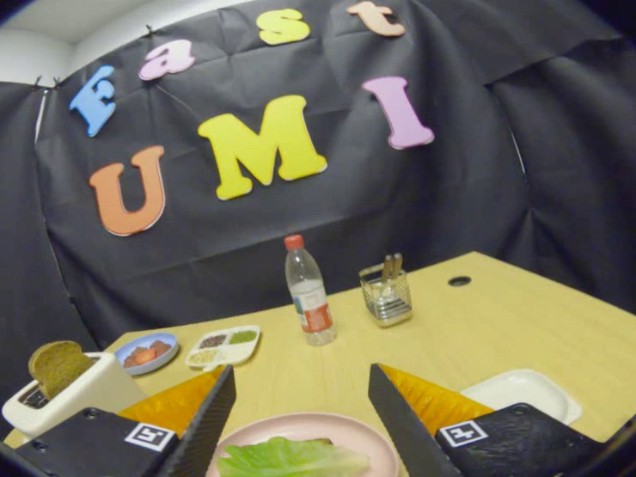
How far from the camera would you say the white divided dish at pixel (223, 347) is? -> about 51.9 centimetres
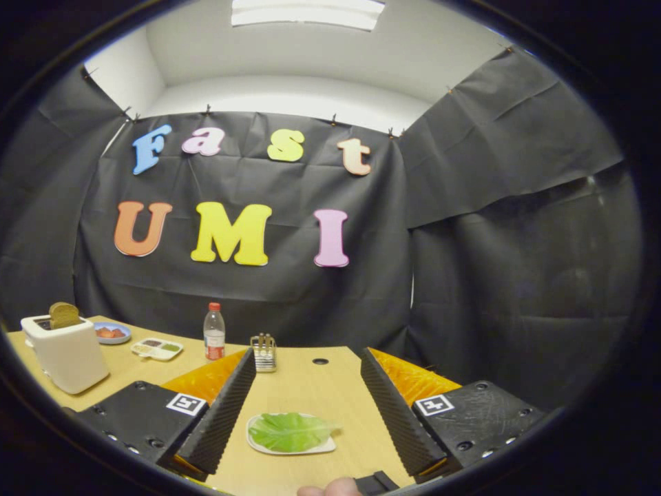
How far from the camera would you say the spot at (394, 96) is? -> about 153.2 centimetres
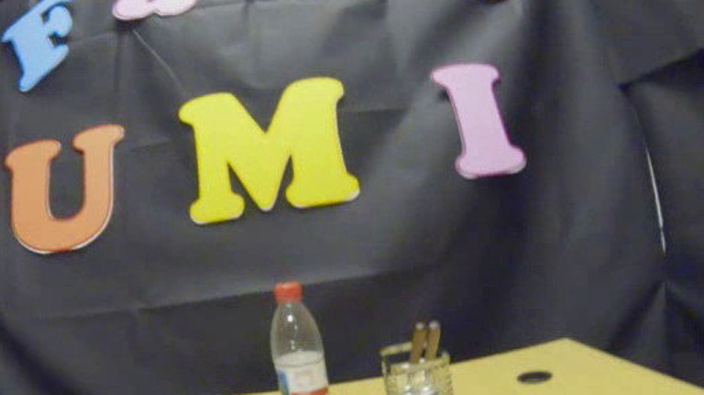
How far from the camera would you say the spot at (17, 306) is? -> about 76.8 centimetres
